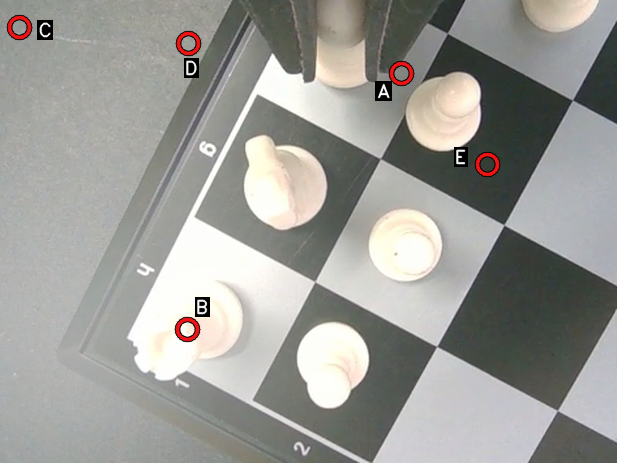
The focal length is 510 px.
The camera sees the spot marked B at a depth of 94 mm.
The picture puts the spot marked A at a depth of 112 mm.
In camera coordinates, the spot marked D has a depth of 132 mm.
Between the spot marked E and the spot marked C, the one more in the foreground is the spot marked E.
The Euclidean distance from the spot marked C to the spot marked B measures 98 mm.
